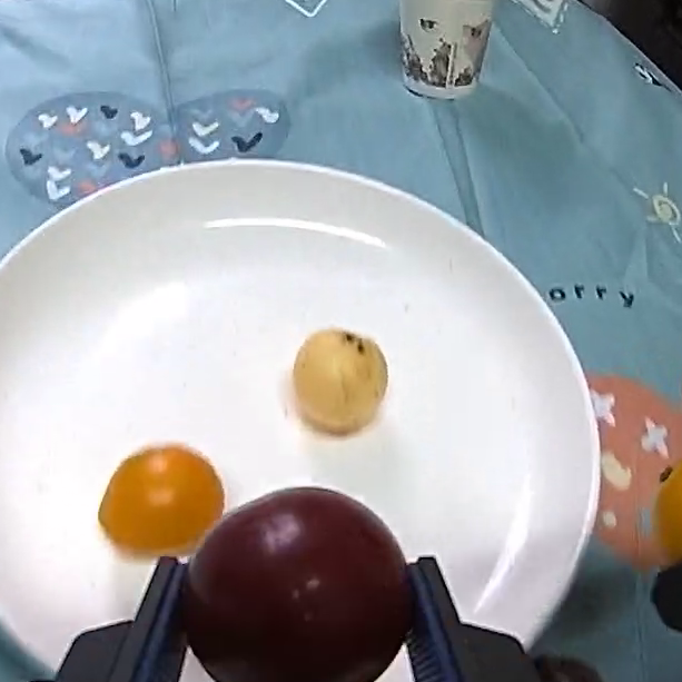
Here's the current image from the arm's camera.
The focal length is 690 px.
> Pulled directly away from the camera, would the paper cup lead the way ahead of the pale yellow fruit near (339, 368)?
yes
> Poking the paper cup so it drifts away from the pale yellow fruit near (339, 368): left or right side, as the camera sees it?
left
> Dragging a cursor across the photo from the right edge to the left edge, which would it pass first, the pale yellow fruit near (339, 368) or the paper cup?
the paper cup
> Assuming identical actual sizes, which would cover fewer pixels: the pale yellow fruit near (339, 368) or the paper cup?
the paper cup
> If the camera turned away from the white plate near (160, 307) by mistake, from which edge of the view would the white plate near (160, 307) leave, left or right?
left
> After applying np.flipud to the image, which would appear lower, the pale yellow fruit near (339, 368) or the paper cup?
the paper cup
